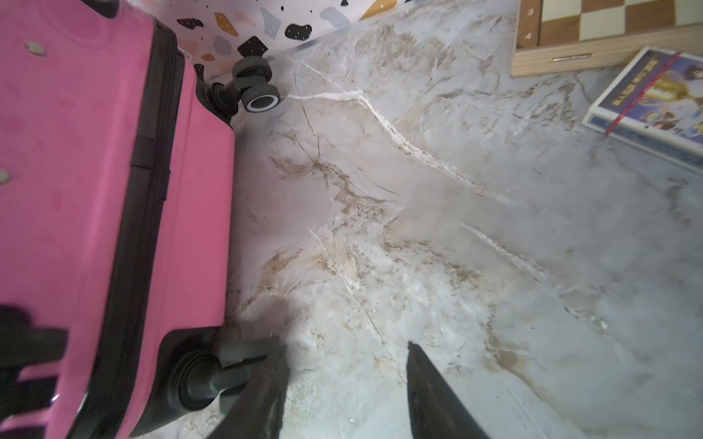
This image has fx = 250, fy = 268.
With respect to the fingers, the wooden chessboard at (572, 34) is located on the right.
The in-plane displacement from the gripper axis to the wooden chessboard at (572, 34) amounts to 0.180 metres right and 0.123 metres up.
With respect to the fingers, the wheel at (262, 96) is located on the left.
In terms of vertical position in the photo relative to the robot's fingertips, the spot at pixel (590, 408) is further down.
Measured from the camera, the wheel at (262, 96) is 0.334 metres away.
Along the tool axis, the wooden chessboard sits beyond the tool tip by 0.177 metres.
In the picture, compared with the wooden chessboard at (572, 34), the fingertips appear lower.
